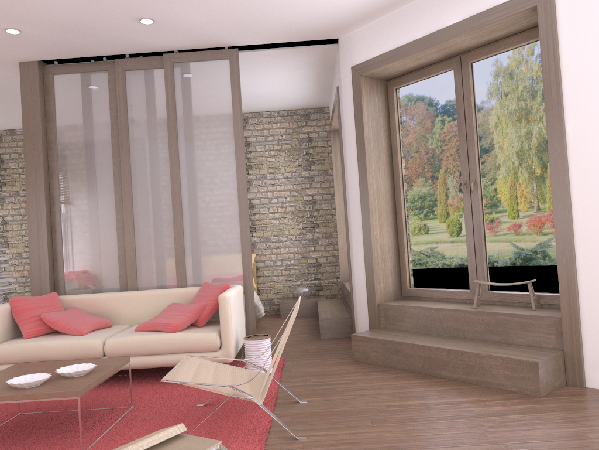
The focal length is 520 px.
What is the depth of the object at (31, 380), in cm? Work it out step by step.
Endpoints: (6, 382), (51, 375)
Real span ≈ 27.8 cm
Span in the image = √((51 − 6)² + (382 − 375)²) = 46 px
Distance from the camera = focal length × real span ÷ span in the image = 520 × 27.8 ÷ 46 = 314.3 cm
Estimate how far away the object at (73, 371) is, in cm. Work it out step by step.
Endpoints: (55, 371), (96, 365)
Real span ≈ 26.8 cm
Span in the image = √((96 − 55)² + (371 − 365)²) = 41 px
Distance from the camera = focal length × real span ÷ span in the image = 520 × 26.8 ÷ 41 = 339.9 cm
